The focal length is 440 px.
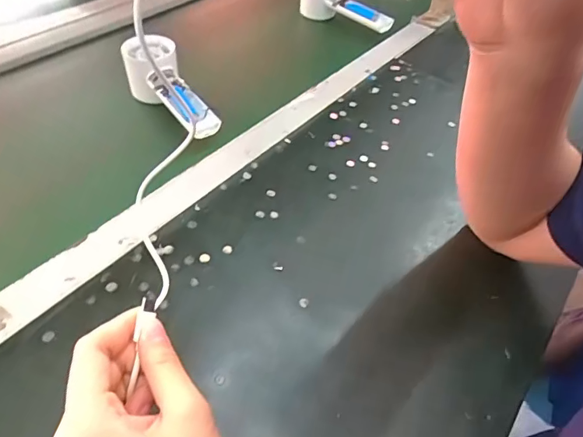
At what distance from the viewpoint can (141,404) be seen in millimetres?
222

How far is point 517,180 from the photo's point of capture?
0.286m

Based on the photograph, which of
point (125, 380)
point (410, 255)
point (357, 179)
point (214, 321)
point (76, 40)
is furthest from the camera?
point (76, 40)

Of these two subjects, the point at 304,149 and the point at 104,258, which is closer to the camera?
the point at 104,258

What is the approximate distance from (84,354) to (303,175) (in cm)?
28.5

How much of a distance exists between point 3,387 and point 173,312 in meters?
0.117

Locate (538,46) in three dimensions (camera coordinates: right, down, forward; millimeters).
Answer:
(96, -67, 174)

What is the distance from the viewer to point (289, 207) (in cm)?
41.1

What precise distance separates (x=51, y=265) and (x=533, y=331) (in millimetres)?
413

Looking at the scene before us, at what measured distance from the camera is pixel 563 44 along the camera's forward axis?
17.1cm

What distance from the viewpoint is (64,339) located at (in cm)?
30.4

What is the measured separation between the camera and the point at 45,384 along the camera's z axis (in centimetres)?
28.4

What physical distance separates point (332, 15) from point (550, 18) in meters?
0.571

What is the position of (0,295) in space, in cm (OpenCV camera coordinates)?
(-21.6, 5.8, 32.1)

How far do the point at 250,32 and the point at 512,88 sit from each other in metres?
0.599

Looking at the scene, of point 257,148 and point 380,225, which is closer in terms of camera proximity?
point 380,225

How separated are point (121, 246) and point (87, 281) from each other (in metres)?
0.040

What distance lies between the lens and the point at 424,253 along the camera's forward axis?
1.310ft

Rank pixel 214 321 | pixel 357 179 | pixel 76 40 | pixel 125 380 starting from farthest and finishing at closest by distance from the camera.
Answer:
1. pixel 76 40
2. pixel 357 179
3. pixel 214 321
4. pixel 125 380

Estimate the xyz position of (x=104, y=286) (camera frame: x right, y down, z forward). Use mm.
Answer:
(-145, 53, 336)

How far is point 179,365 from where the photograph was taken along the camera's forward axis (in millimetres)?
216

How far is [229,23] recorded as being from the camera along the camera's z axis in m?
0.720

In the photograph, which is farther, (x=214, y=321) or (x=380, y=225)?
(x=380, y=225)
